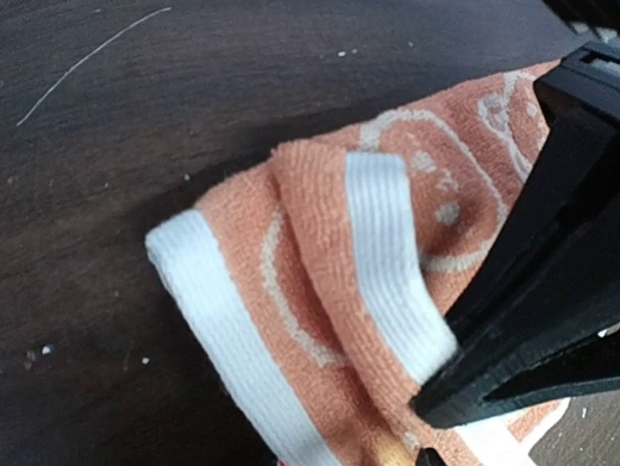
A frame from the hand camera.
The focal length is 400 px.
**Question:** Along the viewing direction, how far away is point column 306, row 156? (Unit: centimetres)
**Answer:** 8.8 cm.

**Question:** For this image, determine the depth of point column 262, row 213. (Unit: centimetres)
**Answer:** 8.9 cm.

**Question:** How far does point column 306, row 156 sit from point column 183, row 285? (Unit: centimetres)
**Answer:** 3.8 cm.

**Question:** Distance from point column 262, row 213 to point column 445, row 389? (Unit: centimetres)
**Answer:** 5.6 cm.

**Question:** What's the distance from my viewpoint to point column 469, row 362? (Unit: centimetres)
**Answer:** 7.6 cm.

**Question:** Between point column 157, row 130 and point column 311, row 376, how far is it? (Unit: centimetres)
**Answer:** 7.2 cm.

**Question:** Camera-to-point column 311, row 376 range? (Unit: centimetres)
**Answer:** 8.7 cm.

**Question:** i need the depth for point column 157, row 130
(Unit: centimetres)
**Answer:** 9.7 cm.

